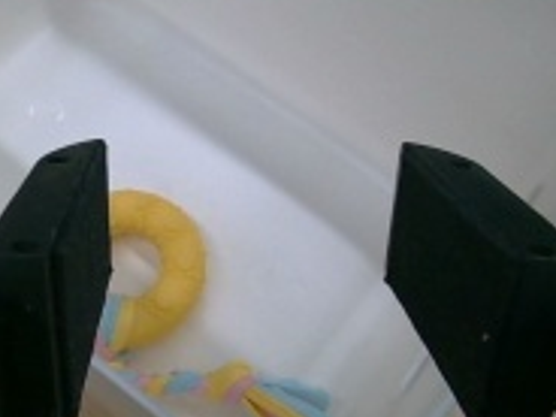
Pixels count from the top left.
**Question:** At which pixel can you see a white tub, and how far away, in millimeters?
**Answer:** (403, 4), 250 millimeters

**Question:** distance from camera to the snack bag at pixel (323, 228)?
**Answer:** I don't see the snack bag anywhere in the frame.

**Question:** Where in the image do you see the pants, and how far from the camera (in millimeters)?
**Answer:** I can't find the pants in this picture.

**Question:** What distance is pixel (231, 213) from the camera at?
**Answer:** The camera is 307 millimeters from pixel (231, 213).

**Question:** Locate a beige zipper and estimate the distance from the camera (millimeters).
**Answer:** I don't see any beige zipper in this image.

